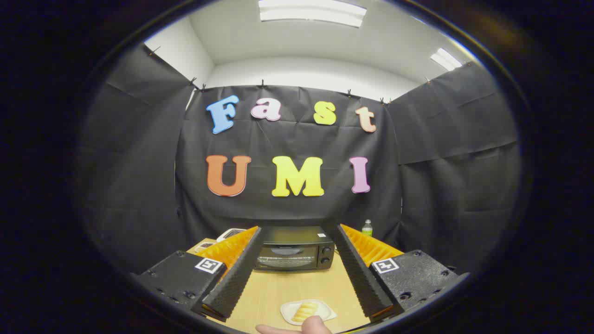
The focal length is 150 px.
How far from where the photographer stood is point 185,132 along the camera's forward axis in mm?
867

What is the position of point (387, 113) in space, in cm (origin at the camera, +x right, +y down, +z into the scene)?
(87.6, -69.3, 123.5)

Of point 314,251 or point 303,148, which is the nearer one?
point 314,251

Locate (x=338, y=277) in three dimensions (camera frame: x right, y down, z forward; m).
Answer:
(0.156, 0.484, 0.462)

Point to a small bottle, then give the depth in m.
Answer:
(367, 228), 0.715 m

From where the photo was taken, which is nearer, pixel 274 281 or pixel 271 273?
pixel 274 281

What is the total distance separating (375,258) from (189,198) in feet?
3.684

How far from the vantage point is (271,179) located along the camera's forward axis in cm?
97.1

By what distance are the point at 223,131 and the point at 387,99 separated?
173.2cm

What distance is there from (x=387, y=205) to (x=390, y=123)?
2.895ft

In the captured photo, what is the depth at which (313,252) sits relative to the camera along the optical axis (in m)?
0.508

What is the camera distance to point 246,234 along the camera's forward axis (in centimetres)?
12.5

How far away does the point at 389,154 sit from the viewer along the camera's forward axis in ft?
3.706

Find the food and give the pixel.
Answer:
(305, 311)

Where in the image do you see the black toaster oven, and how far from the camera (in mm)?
(293,248), 497 mm

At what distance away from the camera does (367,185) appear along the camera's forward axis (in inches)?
41.15

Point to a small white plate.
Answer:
(325, 313)

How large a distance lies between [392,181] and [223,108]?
1.548m

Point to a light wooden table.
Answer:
(287, 290)

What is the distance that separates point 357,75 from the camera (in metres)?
1.367

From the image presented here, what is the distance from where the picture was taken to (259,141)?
102.3 cm

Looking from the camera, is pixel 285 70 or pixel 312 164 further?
pixel 285 70
